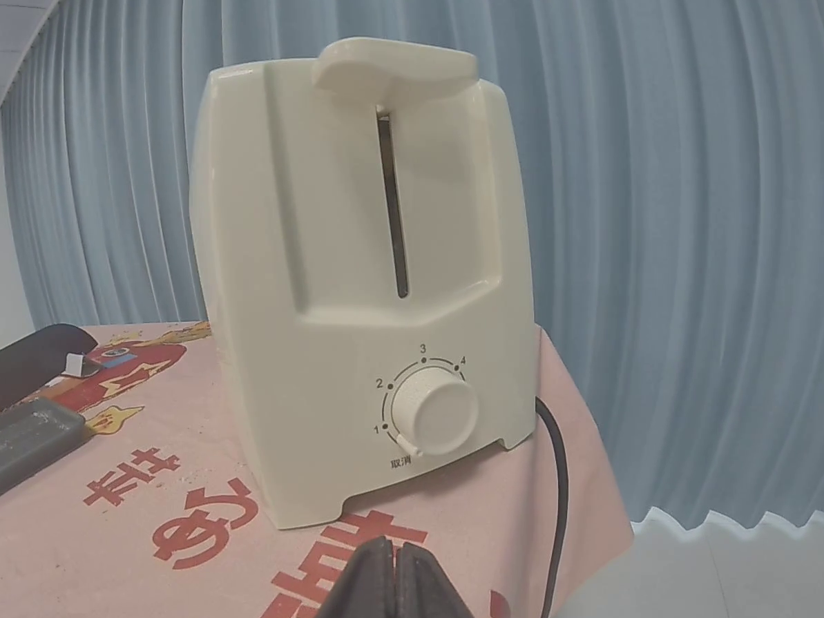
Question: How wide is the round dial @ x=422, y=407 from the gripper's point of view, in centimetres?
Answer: Somewhere near 3.2 centimetres.

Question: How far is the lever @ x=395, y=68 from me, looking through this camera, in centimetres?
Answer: Somewhere near 9.4 centimetres.

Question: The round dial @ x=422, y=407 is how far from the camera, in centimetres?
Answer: Around 11.9 centimetres.

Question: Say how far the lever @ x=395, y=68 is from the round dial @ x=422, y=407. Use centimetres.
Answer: 11.1 centimetres or so.

